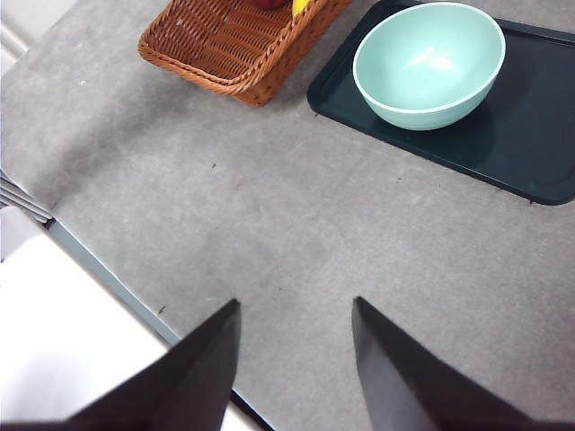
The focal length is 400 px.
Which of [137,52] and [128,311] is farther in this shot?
[137,52]

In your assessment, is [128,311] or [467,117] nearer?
[467,117]

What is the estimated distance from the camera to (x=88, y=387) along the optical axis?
0.37 metres

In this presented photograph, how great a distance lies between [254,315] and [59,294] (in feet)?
0.74

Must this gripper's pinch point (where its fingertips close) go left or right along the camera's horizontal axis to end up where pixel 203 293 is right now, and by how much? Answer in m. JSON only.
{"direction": "left", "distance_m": 0.085}

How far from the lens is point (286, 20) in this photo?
488 mm

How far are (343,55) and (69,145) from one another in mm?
370

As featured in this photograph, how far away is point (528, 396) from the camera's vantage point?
0.26 m

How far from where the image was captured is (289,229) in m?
0.37

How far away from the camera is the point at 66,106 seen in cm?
57.6

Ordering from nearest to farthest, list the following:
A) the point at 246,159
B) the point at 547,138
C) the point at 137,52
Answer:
the point at 547,138 → the point at 246,159 → the point at 137,52

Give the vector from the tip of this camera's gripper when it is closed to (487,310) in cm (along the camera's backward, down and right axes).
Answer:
(-16.9, 3.9, 13.7)

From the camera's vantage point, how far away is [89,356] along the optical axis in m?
0.38

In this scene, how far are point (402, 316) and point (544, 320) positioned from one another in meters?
0.09

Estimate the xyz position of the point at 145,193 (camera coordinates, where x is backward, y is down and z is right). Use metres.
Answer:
(-0.452, -0.023, -0.165)

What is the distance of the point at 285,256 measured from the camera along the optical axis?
1.186ft

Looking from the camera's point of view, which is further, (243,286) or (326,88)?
(326,88)

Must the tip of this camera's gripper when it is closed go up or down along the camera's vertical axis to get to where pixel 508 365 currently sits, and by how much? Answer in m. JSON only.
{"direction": "down", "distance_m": 0.072}

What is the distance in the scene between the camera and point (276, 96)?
0.45m

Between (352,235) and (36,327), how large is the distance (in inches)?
13.24

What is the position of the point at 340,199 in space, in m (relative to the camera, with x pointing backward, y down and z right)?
(-0.369, -0.013, 0.042)

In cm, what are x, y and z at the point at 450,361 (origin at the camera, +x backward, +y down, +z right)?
(-28.6, 10.3, 10.9)

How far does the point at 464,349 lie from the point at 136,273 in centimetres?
30.6

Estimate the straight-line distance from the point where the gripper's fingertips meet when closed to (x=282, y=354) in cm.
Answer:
21.8

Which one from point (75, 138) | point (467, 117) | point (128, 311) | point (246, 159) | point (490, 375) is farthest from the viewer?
point (75, 138)

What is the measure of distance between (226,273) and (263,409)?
0.392ft

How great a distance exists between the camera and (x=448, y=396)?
71mm
